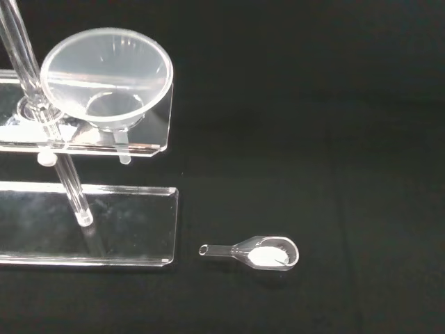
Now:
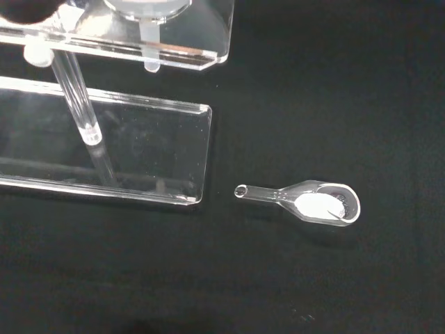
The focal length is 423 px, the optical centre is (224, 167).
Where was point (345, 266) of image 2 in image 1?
[292, 302]
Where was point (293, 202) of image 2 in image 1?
[247, 255]
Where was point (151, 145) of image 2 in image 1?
[132, 222]
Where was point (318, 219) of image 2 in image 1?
[266, 267]
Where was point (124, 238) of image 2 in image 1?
[113, 296]
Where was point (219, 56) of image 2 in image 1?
[161, 146]
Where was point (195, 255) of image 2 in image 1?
[170, 304]
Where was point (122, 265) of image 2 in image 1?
[112, 318]
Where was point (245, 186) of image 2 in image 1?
[206, 246]
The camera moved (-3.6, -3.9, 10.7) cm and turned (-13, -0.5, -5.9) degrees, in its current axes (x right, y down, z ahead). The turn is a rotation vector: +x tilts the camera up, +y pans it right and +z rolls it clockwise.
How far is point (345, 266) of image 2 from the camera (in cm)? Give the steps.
In image 1: (292, 302)
Lens distortion: small
Corrected for the turn = (292, 302) rotated by (13, 0.5, 5.9) degrees = (284, 208)
Shift in x = 284 − 345 = -61 px
Pixels from centre = 284 − 224 = 60 px
Depth = (focal length × move right − pixels from centre × move ahead) ÷ shift = (423 × (-3.6) − 60 × 10.7) ÷ (-61) = (-1522.8 − 642) ÷ (-61) = -2164.8 ÷ (-61) = 35.5 cm
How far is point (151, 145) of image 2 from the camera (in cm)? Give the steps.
In image 1: (132, 222)
Lens distortion: small
Corrected for the turn = (132, 222) rotated by (13, 0.5, 5.9) degrees = (136, 116)
Shift in y = 116 − 145 = -29 px
Pixels from centre = 116 − 167 = -51 px
Depth = (focal length × move down − pixels from centre × move ahead) ÷ shift = (423 × (-3.9) − (-51) × 10.7) ÷ (-29) = (-1649.7 − (-545.7)) ÷ (-29) = -1104 ÷ (-29) = 38.1 cm
